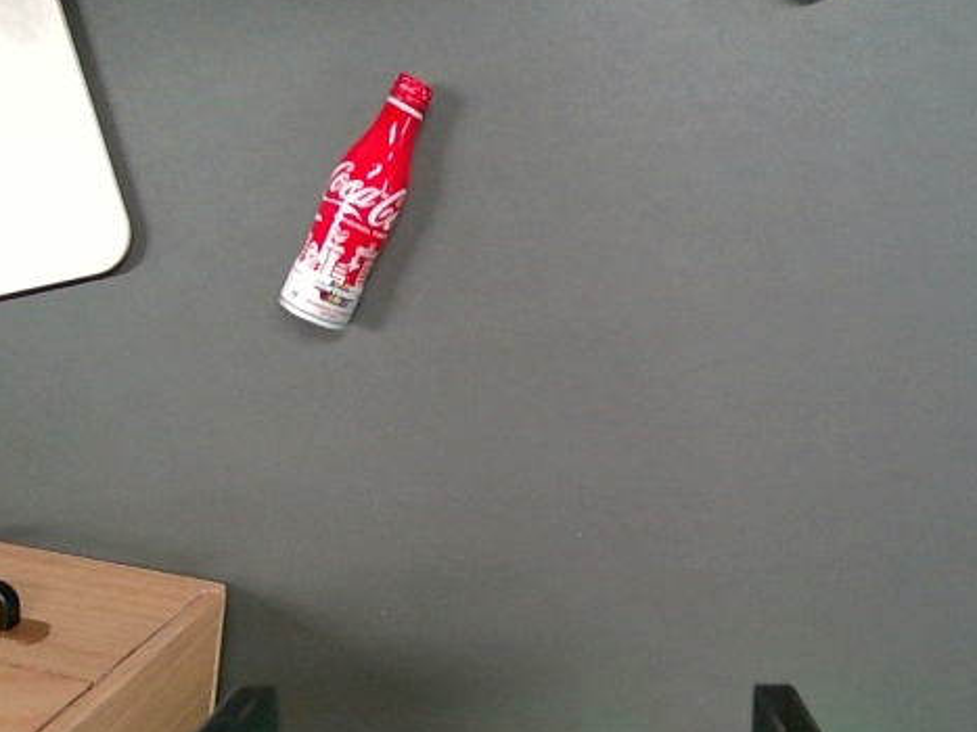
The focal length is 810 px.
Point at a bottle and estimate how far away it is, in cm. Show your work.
Pixel: (369, 183)
Opposite edges: (308, 319), (416, 81)
Span in the image = sqrt((416 - 308)^2 + (319 - 81)^2) = 261 px
Real span: about 19.0 cm
Distance = focal length * real span / span in the image = 810 * 19.0 / 261 = 59.0 cm
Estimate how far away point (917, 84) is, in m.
0.602
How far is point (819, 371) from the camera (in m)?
0.644
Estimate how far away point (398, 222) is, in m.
0.622
